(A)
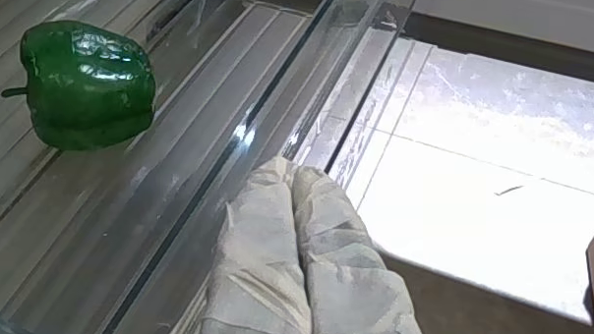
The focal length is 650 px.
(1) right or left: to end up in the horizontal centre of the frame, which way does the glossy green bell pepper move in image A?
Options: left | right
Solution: right
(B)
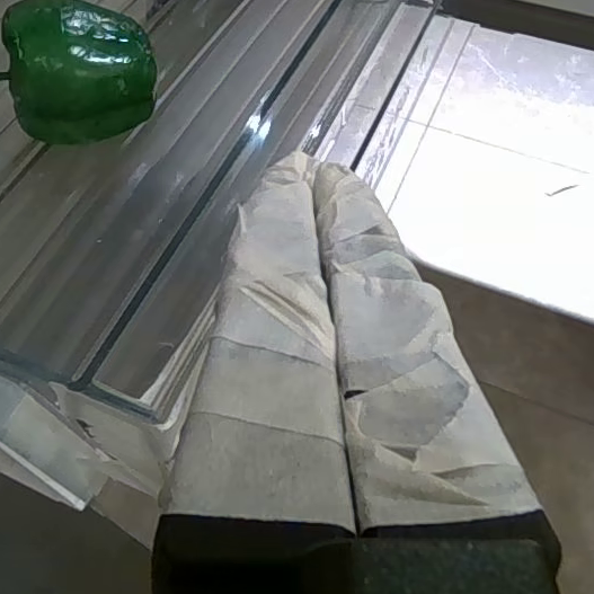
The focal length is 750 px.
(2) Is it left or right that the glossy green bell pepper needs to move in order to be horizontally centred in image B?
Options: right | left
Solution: right
